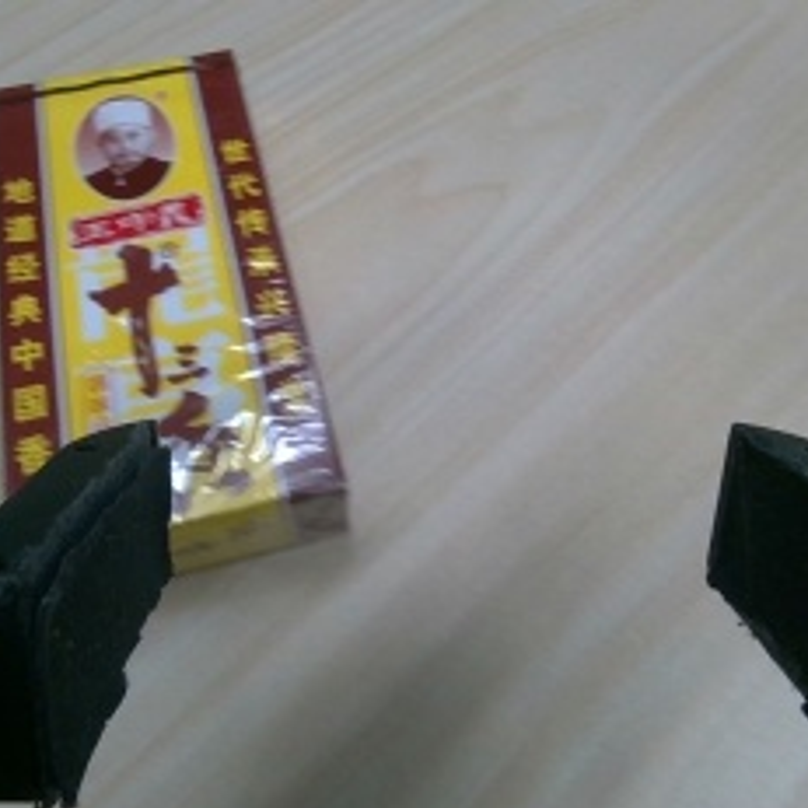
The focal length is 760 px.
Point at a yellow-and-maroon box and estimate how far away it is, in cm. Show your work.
Pixel: (148, 316)
Opposite edges: (0, 354), (292, 281)
Apparent size = √((292 - 0)² + (354 - 281)²) = 301 px
True size ≈ 5.9 cm
Depth = focal length × true size / apparent size = 760 × 5.9 / 301 = 14.9 cm
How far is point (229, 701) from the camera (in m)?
0.141
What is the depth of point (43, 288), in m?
0.153
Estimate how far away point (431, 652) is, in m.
0.145
